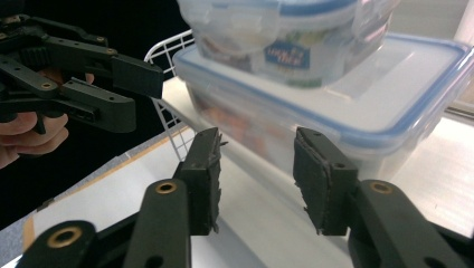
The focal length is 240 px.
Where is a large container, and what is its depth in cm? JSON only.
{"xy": [295, 41], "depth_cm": 13.6}
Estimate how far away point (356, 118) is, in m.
0.119
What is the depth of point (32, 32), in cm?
17.5
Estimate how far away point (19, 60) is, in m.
0.169
